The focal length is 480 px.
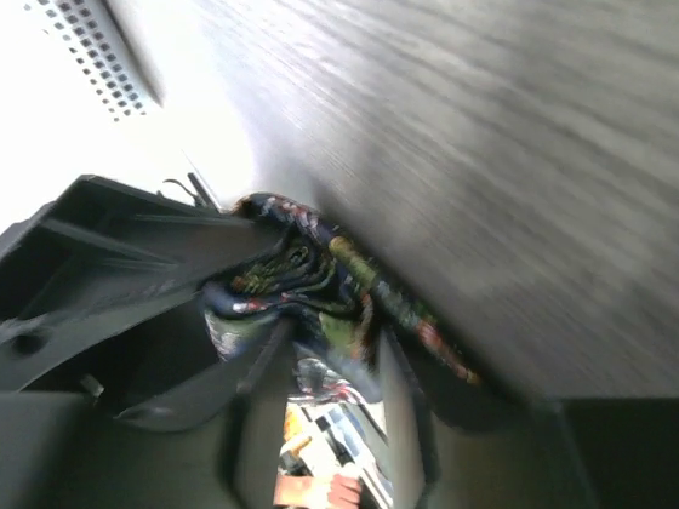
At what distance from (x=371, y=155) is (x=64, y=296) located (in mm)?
111

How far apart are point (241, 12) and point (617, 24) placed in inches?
4.28

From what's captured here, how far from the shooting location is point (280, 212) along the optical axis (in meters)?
0.154

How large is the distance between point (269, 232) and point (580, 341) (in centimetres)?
10.4

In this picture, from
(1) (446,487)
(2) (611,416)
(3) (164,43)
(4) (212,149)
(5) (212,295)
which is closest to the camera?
(2) (611,416)

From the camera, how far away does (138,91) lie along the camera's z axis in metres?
0.497

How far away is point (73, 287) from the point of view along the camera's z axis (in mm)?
152

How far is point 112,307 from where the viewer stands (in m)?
0.140

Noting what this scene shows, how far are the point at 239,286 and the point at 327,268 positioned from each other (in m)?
0.028

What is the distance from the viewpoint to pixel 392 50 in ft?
0.244

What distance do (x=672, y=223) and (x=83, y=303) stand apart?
0.491ft

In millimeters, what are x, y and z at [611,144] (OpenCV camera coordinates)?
(28, -11, 48)

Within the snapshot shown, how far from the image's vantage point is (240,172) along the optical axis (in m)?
0.275

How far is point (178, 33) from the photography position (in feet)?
0.710

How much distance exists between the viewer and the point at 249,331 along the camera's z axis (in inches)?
5.43

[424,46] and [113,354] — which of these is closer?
[424,46]

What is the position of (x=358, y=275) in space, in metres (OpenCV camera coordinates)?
(0.005, 0.006, 0.134)

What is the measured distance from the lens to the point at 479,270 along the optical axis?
8.6 centimetres

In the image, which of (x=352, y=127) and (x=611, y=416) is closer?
(x=611, y=416)

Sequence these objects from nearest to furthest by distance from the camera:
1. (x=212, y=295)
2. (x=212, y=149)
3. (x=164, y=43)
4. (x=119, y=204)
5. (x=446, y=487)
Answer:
(x=446, y=487) < (x=212, y=295) < (x=119, y=204) < (x=164, y=43) < (x=212, y=149)

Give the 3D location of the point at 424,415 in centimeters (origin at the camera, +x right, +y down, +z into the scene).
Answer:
(1.4, 2.7, 7.8)

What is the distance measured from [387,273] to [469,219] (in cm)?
5.4

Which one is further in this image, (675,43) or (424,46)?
(424,46)
